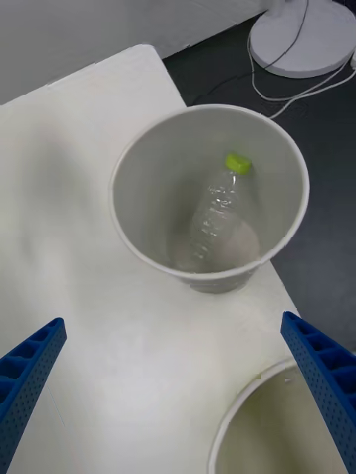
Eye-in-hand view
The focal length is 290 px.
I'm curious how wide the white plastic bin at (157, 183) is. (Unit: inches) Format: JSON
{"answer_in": 8.2}

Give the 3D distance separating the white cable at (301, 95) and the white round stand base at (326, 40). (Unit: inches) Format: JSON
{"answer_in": 14.5}

